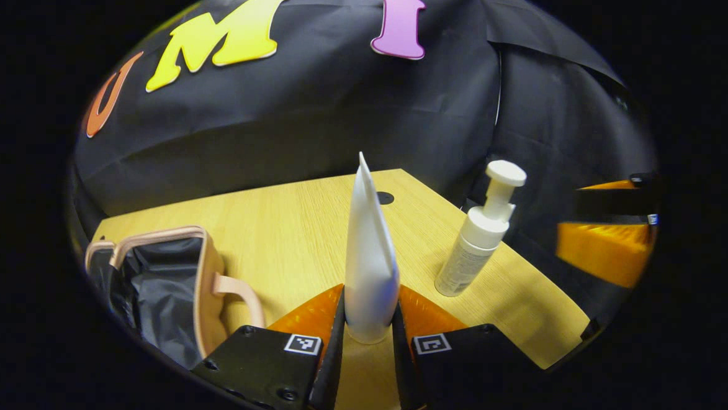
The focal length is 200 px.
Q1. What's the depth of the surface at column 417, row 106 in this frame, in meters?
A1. 0.466 meters

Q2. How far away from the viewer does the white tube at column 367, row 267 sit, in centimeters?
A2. 8.6 centimeters

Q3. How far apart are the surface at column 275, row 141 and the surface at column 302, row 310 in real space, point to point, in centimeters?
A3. 39.9 centimeters

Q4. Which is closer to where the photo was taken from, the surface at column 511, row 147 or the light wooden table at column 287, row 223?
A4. The light wooden table at column 287, row 223

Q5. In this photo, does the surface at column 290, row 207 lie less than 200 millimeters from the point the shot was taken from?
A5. No

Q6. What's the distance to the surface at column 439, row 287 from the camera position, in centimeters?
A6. 21.1 centimeters

